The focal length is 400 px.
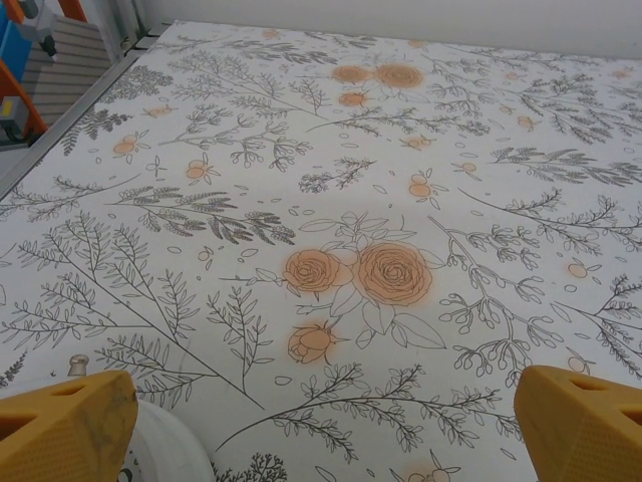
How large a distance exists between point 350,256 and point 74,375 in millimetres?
137

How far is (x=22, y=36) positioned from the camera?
32.1 centimetres

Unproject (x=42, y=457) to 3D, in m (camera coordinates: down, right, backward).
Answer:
(0.036, -0.046, -0.065)

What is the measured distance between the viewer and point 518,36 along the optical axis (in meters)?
0.390

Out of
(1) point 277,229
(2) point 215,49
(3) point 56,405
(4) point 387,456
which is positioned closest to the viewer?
(3) point 56,405

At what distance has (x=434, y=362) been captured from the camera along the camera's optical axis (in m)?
0.172

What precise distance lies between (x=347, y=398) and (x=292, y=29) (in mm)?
395

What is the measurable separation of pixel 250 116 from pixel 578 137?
236 mm

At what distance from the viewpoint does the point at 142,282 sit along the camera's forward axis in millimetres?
197

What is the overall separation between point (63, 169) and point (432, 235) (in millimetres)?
233

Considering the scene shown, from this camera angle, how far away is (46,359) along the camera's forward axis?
17.1cm

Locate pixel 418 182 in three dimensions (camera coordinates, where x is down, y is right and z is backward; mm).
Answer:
(-37, 64, -247)

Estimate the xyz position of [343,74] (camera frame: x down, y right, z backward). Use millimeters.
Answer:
(-140, 23, -331)

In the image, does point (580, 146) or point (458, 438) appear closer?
point (458, 438)

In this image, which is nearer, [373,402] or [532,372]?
[532,372]

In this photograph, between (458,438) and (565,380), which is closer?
(565,380)

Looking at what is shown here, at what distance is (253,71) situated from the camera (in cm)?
33.2

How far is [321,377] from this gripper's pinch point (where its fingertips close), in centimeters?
7.8

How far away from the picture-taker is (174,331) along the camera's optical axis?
180 mm

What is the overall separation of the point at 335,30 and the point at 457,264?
321mm

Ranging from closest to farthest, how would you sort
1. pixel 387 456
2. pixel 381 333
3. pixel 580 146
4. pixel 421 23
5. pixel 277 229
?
pixel 387 456
pixel 381 333
pixel 277 229
pixel 580 146
pixel 421 23

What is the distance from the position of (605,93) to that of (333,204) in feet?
0.846

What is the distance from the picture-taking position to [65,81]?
36.2cm

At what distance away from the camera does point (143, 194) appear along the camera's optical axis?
23.7 centimetres

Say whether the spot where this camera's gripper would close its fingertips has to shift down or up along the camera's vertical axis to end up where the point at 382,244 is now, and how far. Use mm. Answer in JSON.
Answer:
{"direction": "up", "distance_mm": 33}

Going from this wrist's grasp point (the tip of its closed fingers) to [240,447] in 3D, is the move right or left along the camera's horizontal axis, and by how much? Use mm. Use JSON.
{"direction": "left", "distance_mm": 31}

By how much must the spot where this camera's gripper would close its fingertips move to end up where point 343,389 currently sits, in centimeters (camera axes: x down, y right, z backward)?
(2.7, 0.9, -7.1)
